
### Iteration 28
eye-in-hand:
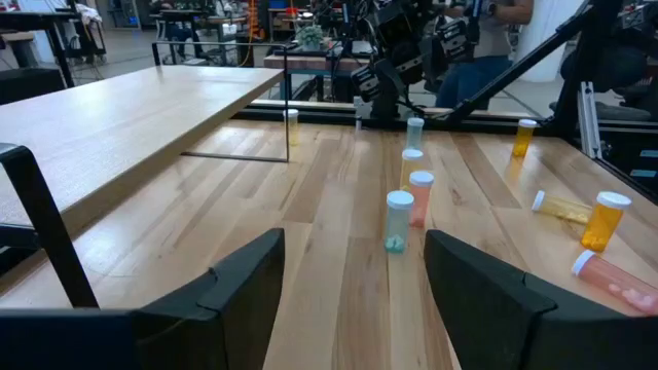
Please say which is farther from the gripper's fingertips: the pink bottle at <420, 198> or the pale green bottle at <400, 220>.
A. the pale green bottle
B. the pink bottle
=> B

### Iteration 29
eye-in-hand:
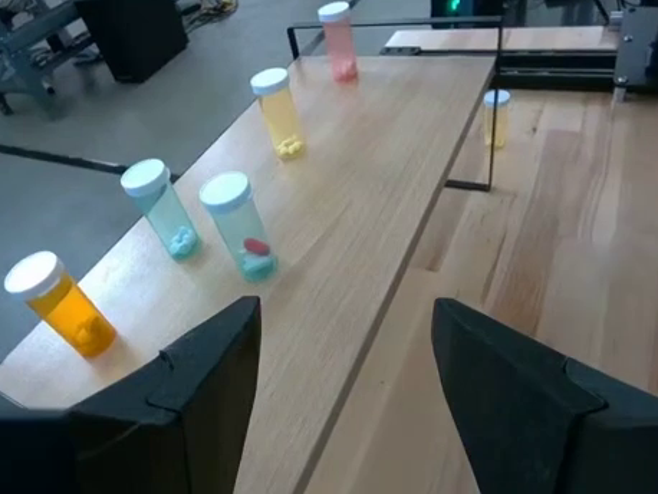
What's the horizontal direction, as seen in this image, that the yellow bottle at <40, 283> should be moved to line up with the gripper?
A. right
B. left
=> A
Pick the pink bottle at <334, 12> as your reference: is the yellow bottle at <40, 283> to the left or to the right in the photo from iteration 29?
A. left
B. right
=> A
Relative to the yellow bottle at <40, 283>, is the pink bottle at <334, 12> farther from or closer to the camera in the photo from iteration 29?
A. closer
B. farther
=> B
